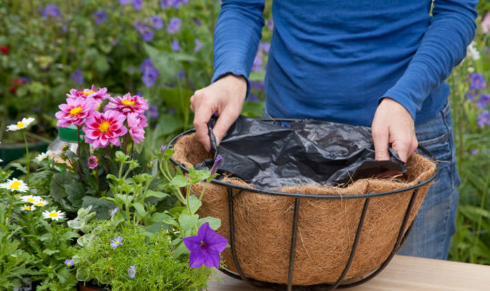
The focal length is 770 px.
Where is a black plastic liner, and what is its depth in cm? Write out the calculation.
Location: (299, 153)
Edge pixels: (197, 165), (405, 165)
Span in the image = 405 - 197 = 208 px
Actual span: about 31.0 cm
Distance from the camera = focal length * actual span / span in the image = 770 * 31.0 / 208 = 114.8 cm
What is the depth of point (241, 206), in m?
0.928
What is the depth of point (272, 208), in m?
0.905
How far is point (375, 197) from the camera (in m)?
0.914
